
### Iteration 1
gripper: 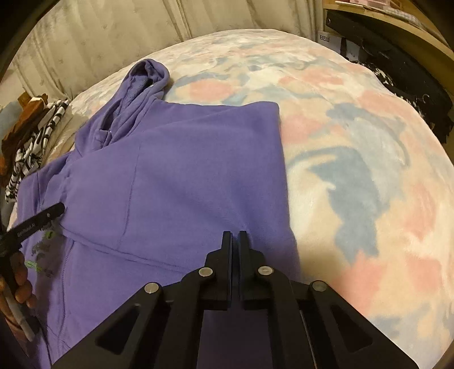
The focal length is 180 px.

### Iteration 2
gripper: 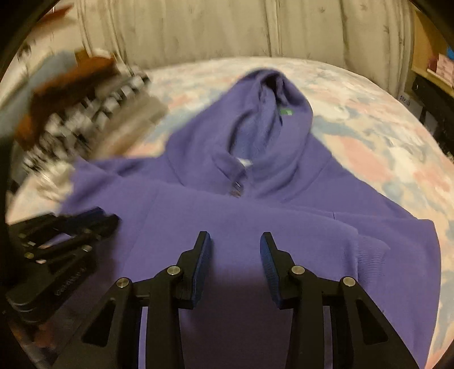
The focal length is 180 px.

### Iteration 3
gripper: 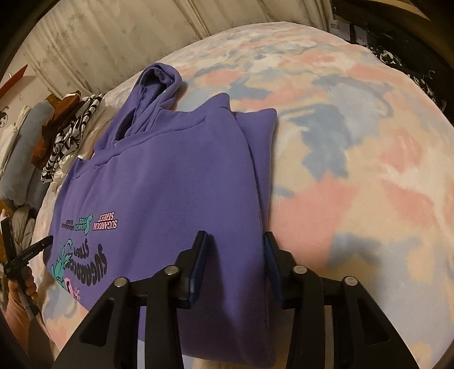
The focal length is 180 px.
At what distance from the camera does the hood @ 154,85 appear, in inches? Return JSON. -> {"result_in": 16.2}
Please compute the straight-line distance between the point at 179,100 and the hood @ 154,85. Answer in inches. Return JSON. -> {"result_in": 6.1}
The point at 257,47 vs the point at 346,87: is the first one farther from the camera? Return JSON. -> {"result": true}
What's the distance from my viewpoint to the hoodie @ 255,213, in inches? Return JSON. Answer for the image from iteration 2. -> {"result_in": 6.3}
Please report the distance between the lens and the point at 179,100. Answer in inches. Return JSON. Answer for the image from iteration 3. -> {"result_in": 14.2}
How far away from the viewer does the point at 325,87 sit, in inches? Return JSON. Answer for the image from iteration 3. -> {"result_in": 9.1}
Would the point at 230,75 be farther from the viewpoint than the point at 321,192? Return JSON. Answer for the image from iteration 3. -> {"result": true}
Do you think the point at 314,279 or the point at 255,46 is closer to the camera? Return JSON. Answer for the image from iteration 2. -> {"result": "point at 314,279"}
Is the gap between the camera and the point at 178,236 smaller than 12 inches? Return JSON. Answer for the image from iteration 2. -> {"result": true}
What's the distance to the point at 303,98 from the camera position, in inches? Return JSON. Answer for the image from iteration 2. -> {"result_in": 12.1}
